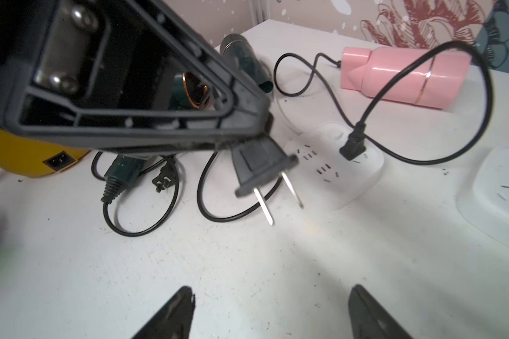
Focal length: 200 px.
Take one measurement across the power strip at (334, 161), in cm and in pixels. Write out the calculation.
True size: about 10.2 cm
Edge pixels: (315, 127), (354, 198)
Size in pixels = sqrt((354 - 315)^2 + (198 - 127)^2) = 81 px
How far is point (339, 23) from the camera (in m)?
0.505
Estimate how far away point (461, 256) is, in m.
0.189
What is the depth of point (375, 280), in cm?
18.8
